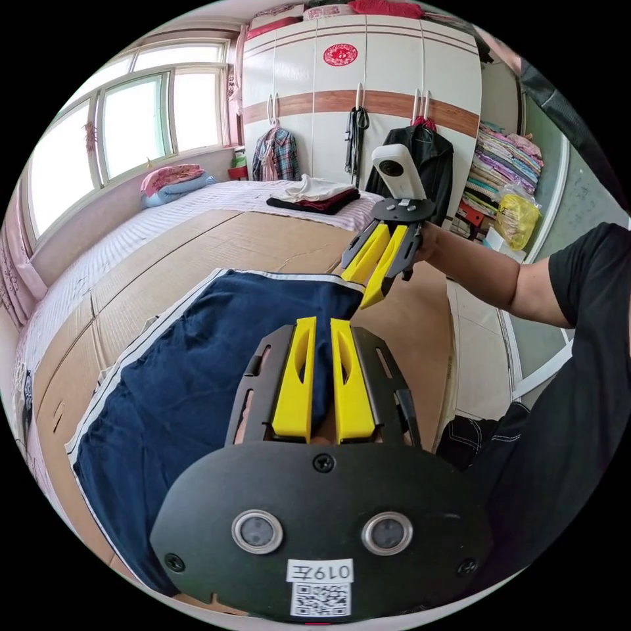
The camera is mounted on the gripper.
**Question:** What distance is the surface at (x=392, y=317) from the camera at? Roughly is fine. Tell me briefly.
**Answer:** About 13 inches from the camera.

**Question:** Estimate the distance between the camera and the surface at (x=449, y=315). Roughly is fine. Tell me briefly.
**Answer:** About 14 inches.

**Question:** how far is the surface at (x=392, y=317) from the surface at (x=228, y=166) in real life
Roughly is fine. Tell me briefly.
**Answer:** approx 127 inches

